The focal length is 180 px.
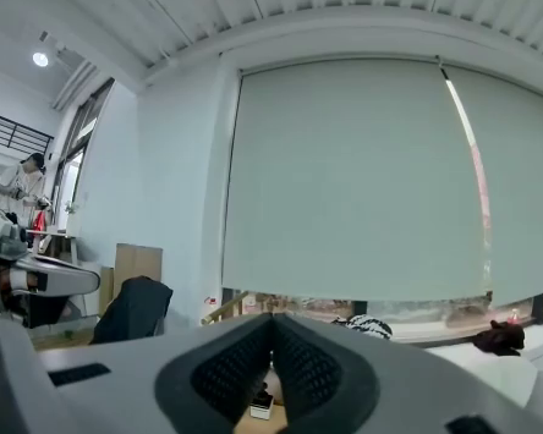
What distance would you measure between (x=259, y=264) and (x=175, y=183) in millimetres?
793

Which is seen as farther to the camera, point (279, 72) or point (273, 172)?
point (279, 72)

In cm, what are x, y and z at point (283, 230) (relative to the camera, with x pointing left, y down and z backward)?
(-7.1, 8.2, -110.9)

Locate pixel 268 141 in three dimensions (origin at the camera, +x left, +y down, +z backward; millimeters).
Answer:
(22, -529, -1236)

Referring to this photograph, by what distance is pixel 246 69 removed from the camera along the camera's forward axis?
140.9cm

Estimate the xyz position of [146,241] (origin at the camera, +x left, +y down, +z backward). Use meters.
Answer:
(0.922, 0.173, -1.202)

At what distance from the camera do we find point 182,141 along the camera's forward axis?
123.8cm

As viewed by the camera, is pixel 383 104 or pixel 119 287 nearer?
pixel 383 104

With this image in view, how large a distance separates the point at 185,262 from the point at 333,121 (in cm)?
131.3

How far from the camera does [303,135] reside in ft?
3.82

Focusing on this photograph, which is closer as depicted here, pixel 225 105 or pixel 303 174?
pixel 303 174

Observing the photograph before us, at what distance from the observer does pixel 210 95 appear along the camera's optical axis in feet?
4.05

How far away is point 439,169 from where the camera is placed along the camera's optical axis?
870 mm

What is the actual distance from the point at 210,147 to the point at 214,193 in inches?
12.03

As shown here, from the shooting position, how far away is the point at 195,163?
115.5cm

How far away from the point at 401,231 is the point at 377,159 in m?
0.45

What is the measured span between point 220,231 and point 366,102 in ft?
4.40

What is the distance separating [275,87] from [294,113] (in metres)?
0.33

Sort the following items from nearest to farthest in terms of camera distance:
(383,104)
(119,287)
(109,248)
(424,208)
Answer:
1. (424,208)
2. (383,104)
3. (119,287)
4. (109,248)

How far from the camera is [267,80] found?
1339 millimetres

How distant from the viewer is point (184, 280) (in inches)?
41.24

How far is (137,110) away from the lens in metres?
1.58

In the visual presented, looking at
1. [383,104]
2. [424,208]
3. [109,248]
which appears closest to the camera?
[424,208]
